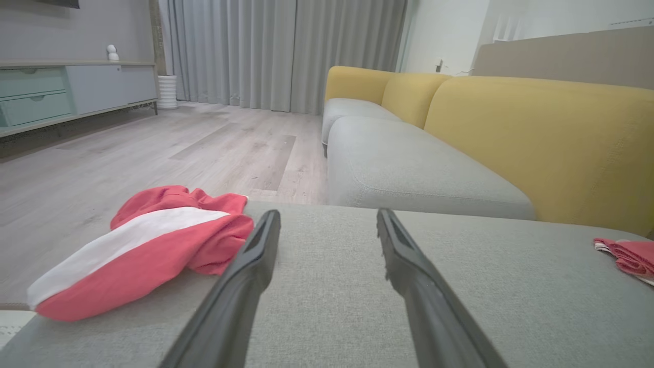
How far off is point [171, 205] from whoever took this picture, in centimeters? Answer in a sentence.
The camera is separated from point [171, 205] by 28.9 centimeters.
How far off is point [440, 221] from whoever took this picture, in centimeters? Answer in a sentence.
The camera is separated from point [440, 221] by 45.3 centimeters.
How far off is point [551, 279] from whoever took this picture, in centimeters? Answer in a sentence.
The camera is separated from point [551, 279] by 32.2 centimeters.
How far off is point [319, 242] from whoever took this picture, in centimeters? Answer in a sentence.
The camera is separated from point [319, 242] by 35.5 centimeters.
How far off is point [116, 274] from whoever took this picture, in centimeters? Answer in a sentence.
The camera is separated from point [116, 274] by 22.3 centimeters.
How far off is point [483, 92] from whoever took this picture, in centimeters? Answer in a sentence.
The camera is separated from point [483, 92] by 108.5 centimeters.
